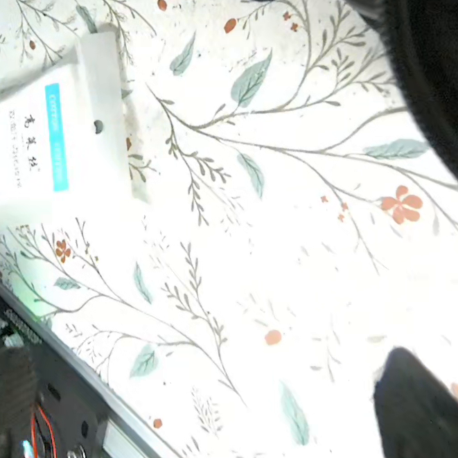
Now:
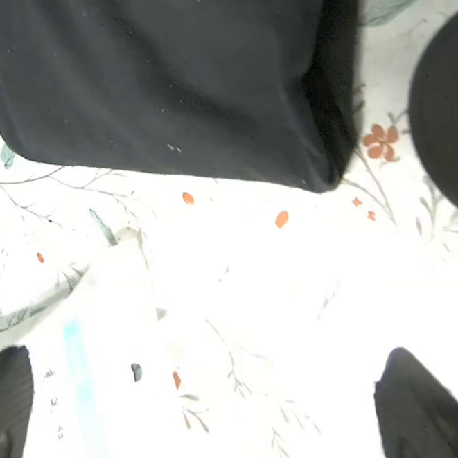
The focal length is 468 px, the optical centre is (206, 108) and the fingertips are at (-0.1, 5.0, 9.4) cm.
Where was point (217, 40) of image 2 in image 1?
out of view
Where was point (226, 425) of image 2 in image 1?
[158, 177]
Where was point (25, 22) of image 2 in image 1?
out of view
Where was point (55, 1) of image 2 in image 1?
out of view
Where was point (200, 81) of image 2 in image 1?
out of view
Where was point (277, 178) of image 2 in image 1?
out of view
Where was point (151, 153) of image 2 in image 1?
out of view
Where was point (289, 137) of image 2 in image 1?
out of view
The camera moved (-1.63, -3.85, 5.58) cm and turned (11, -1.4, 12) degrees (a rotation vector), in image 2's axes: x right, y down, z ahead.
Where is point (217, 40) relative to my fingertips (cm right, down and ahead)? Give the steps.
Match in image 1: out of view, so can't triangulate
Depth ≈ 17.9 cm
Right of the camera = (x - centre x) × depth / focal length = (217 - 206) × 17.9 / 468 = 0.4 cm
Down from the camera = (y - centre y) × depth / focal length = (40 - 108) × 17.9 / 468 = -2.6 cm
From the fingertips = (right, down, depth) - fingertips = (0.4, -2.6, 17.9) - (-0.1, 5.0, 9.4) = (0.5, -7.6, 8.5) cm
Between the fingers? no
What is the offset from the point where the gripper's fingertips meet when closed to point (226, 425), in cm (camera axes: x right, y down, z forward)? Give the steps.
Match in image 1: (158, 177)
Lens distortion: small, but non-square pixels can throw off triangulation
Depth ≈ 20.6 cm
Right of the camera ≈ 0.9 cm
Down from the camera ≈ 13.1 cm
From the fingertips = (right, down, depth) - fingertips = (0.9, 13.1, 20.6) - (-0.1, 5.0, 9.4) = (1.0, 8.1, 11.2) cm
Between the fingers? no
